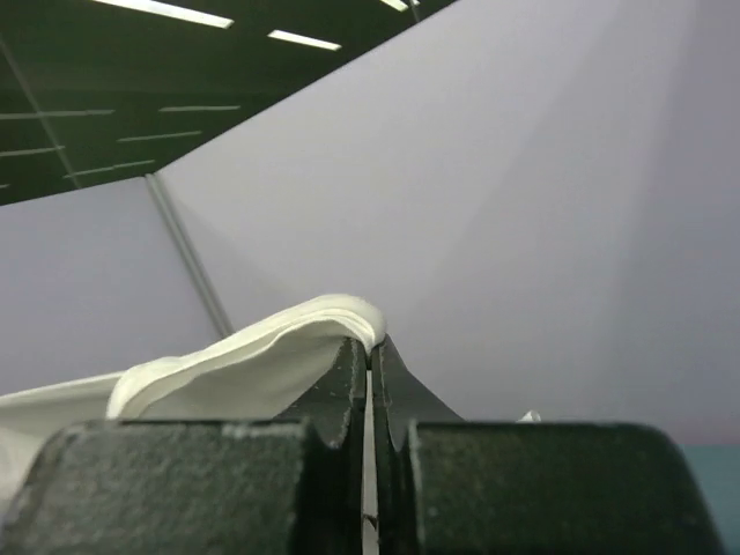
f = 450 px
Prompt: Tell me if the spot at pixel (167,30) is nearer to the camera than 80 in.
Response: No

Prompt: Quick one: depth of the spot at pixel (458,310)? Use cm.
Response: Somewhere near 92.6 cm.

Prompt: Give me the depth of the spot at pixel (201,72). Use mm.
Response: The camera is 3430 mm from the spot at pixel (201,72).

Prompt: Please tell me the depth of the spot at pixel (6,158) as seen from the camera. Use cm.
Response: The depth is 315.1 cm.

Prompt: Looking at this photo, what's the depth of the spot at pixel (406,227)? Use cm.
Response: The camera is 90.1 cm from the spot at pixel (406,227).

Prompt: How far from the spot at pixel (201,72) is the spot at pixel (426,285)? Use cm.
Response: Approximately 329.7 cm.

